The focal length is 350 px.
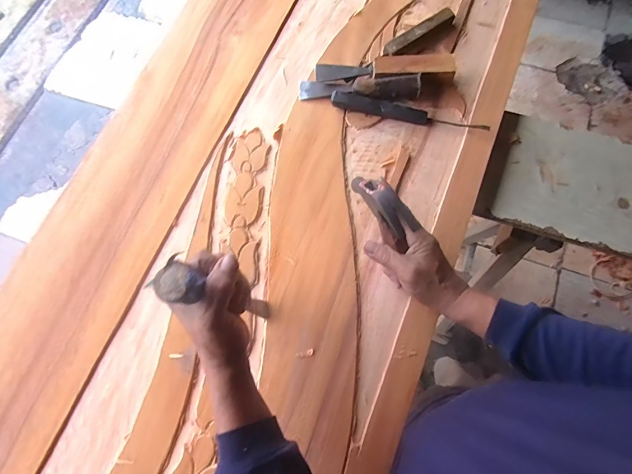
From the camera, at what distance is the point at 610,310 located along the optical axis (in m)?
1.31

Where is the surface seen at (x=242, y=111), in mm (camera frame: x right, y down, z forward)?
(-119, -205, 581)

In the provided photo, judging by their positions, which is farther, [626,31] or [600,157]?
[626,31]

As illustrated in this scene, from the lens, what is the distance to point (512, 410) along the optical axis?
31.0cm

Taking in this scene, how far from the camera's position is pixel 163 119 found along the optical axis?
57.9 cm

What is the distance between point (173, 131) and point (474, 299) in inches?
19.91

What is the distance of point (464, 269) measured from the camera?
1275 mm

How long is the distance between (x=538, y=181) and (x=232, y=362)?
0.53 metres

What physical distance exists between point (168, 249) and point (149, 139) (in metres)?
0.18

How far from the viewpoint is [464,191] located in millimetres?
523

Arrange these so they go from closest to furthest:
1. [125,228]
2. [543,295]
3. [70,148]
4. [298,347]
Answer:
1. [298,347]
2. [125,228]
3. [543,295]
4. [70,148]

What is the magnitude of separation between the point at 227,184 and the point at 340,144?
0.19 m

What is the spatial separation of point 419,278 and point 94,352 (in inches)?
17.66

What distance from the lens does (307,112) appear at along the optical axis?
577 mm

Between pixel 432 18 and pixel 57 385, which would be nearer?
pixel 57 385

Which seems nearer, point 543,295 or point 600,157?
point 600,157

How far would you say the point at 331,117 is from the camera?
0.57 metres

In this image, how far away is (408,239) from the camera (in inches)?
17.30

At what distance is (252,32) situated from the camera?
2.043 ft

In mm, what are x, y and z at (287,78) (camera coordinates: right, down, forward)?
(-47, -268, 598)

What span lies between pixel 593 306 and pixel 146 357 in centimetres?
154.7

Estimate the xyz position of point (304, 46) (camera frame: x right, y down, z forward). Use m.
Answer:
(-0.019, -0.331, 0.616)

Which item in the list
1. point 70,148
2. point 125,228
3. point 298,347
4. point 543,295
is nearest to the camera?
point 298,347
